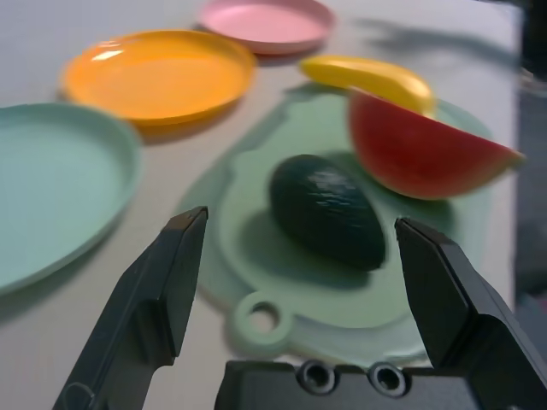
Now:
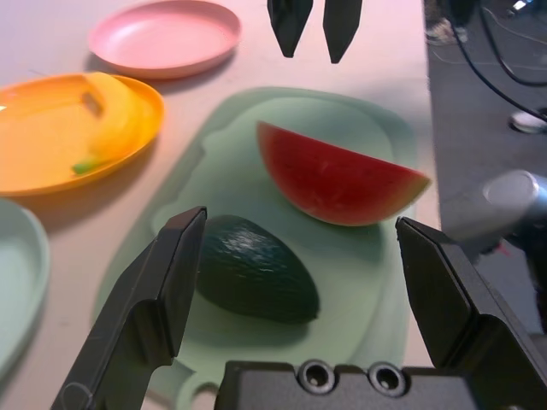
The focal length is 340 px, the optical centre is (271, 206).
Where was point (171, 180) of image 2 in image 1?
[252, 135]
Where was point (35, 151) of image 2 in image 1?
[138, 89]
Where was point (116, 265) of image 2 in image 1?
[194, 192]
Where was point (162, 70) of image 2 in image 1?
[259, 43]
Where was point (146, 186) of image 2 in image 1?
[229, 135]
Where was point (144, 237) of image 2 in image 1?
[221, 175]
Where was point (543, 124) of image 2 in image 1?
out of view
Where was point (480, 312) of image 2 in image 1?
on the gripper
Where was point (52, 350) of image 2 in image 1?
[130, 245]
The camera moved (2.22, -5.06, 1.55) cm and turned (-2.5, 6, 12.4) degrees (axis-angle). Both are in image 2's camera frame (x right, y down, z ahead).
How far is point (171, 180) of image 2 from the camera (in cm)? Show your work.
Same point in image 1: (252, 135)
Lens distortion: small
Corrected for the turn = (252, 135) rotated by (2.5, -6, -12.4) degrees = (199, 128)
Parallax in y = 128 - 180 = -52 px
Pixels from centre = 128 - 206 = -78 px
Depth = (focal length * move down - pixels from centre * move ahead) / parallax = (340 * (-5.06) - (-78) * 1.55) / (-52) = (-1720.4 - (-120.9)) / (-52) = -1599.5 / (-52) = 30.8 cm
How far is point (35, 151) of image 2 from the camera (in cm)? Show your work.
Same point in image 1: (138, 89)
Lens distortion: small
Corrected for the turn = (138, 89) rotated by (2.5, -6, -12.4) degrees = (67, 103)
Parallax in y = 103 - 151 = -48 px
Pixels from centre = 103 - 206 = -103 px
Depth = (focal length * move down - pixels from centre * move ahead) / parallax = (340 * (-5.06) - (-103) * 1.55) / (-48) = (-1720.4 - (-159.65)) / (-48) = -1560.75 / (-48) = 32.5 cm
